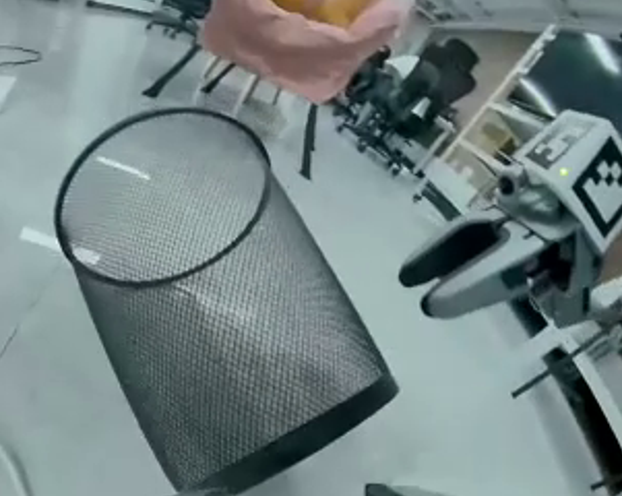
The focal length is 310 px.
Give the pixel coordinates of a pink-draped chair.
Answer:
[282, 46]

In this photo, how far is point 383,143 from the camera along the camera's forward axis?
281.5cm

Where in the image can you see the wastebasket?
[211,313]

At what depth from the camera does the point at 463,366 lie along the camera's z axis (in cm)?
72.5

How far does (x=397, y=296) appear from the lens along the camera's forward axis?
2.648 feet

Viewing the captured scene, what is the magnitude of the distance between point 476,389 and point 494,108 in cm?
257.5

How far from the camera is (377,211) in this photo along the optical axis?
4.431ft

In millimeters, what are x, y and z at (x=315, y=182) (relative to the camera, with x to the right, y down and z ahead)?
(15, -236, 1164)

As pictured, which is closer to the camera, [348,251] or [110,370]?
[110,370]

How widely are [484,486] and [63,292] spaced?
73.6cm

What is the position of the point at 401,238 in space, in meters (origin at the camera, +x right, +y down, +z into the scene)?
(0.364, -0.046, 1.264)

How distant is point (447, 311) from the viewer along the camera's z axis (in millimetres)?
228

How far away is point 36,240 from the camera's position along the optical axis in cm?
33.8

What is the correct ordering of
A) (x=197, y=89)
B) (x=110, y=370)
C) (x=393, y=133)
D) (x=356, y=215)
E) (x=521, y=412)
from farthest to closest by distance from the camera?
(x=393, y=133) → (x=197, y=89) → (x=356, y=215) → (x=521, y=412) → (x=110, y=370)

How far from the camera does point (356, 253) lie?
0.87m

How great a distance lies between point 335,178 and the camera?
1.39 m

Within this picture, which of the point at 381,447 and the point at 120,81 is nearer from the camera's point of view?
the point at 381,447

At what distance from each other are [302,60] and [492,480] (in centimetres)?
119.0

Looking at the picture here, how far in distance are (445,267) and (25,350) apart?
1.354 ft
